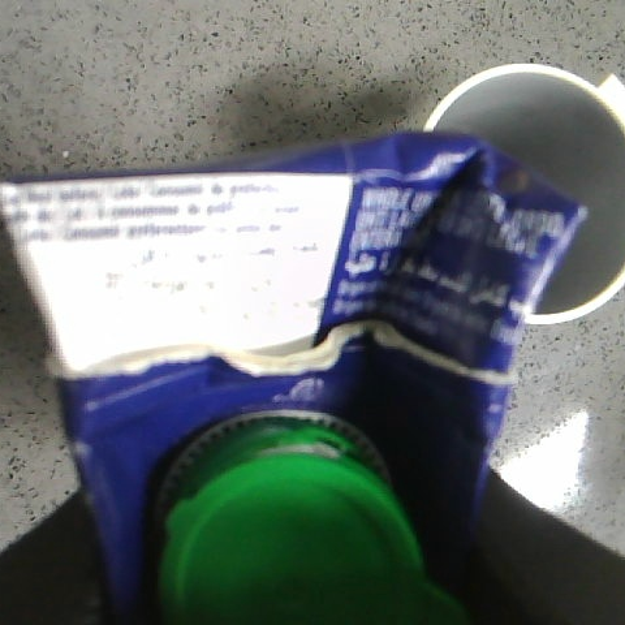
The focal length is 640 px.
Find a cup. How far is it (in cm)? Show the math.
Location: (556, 123)
Opposite edges: (504, 65), (622, 286)
Apparent size = sqrt((622 - 504)^2 + (286 - 65)^2) = 251 px
Physical size: about 8.2 cm
Distance = focal length * physical size / apparent size = 640 * 8.2 / 251 = 20.9 cm
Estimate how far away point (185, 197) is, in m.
0.064
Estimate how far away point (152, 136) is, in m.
0.282
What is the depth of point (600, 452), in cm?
31.4
